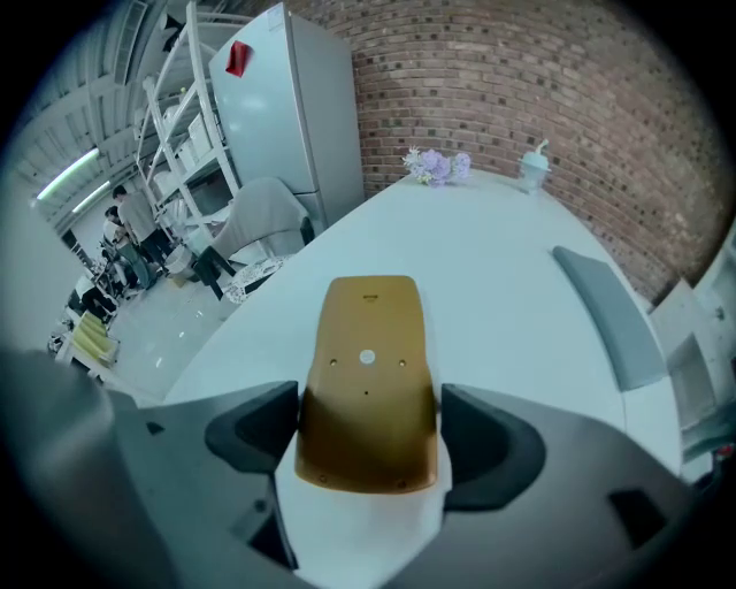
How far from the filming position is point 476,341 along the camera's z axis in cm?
13.0

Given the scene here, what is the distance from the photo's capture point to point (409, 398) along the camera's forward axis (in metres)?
0.077

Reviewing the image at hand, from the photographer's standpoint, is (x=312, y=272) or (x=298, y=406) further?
(x=312, y=272)

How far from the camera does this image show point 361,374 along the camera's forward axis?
0.086 meters

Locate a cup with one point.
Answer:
(534, 170)

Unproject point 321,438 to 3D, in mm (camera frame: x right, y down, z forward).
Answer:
(-22, 66, 66)

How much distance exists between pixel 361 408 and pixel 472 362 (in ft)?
0.310

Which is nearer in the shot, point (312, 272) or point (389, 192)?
point (312, 272)

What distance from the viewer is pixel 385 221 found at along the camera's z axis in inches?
11.15

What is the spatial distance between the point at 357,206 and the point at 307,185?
476mm

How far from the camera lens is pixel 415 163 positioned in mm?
371

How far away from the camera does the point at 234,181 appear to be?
2.424 ft

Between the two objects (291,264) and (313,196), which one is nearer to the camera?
(291,264)

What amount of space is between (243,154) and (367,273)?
1.031 metres

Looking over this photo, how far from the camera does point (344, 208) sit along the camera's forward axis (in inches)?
37.60

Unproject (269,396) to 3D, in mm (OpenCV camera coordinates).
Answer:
(-40, 41, 60)

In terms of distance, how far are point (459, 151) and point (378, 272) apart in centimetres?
112.8

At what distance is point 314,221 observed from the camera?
0.803 m
